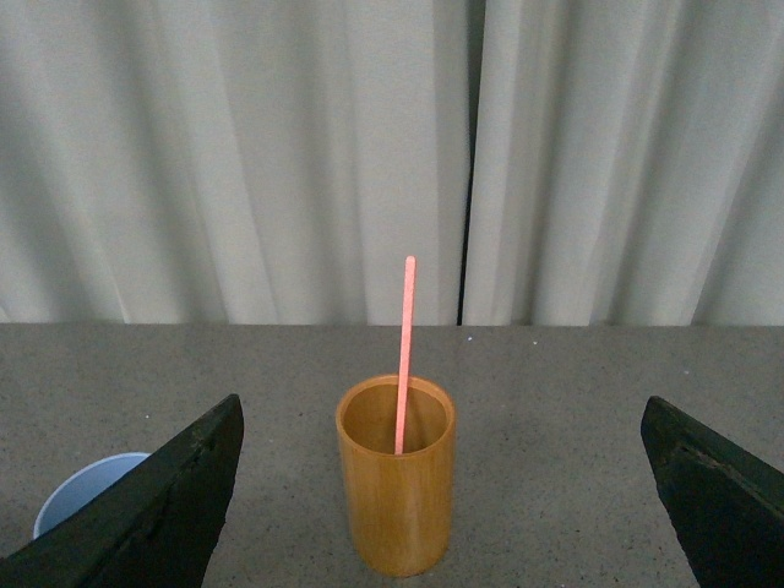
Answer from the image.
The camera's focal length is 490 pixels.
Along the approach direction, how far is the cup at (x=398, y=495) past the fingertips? In the pointing direction, the distance still to close between the jaws and the cup at (x=398, y=495) is 0.128 metres.
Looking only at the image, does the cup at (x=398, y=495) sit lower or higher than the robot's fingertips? The cup at (x=398, y=495) is lower in the image.
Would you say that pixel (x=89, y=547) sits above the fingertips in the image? No.
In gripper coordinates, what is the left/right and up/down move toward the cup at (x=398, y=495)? The alignment correction needed for the cup at (x=398, y=495) in the gripper's own frame is 0.005 metres to the left and 0.191 metres down.
